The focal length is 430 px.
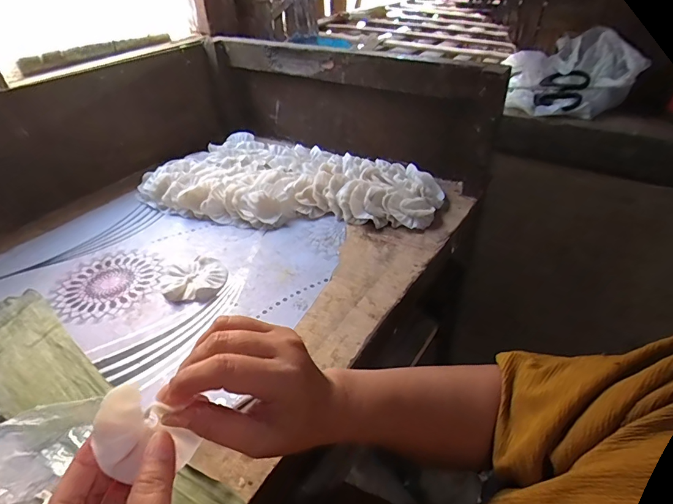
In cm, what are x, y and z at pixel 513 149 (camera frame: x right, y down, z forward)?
(27.7, -16.1, 66.9)

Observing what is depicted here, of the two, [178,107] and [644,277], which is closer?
[644,277]

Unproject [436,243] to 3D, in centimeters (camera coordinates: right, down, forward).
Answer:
(13.0, -1.1, 55.7)

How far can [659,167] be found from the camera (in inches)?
22.41

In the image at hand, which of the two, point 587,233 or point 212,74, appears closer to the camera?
point 587,233

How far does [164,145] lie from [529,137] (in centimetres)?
63.7

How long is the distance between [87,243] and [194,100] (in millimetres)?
372

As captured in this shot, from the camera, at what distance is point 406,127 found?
64.8 centimetres

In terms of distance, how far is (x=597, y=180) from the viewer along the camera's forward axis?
0.62 metres

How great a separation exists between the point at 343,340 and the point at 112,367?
227 millimetres

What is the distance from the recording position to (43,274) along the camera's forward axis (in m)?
0.53

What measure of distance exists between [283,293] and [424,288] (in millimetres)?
353

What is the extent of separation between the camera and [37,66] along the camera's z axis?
699 mm

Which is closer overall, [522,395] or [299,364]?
[299,364]

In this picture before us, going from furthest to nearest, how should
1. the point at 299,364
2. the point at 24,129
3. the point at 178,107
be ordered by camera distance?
the point at 178,107 → the point at 24,129 → the point at 299,364

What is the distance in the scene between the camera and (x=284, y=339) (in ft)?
0.85

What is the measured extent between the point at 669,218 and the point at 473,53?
0.45 m

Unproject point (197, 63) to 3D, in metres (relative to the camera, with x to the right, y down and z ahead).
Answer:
(-0.257, -0.347, 0.788)

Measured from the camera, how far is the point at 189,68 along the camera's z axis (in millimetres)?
783

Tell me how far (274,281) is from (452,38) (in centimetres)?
73.3

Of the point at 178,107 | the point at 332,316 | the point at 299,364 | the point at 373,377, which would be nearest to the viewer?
the point at 299,364

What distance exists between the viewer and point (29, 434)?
35.2 centimetres

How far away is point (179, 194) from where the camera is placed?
0.63m
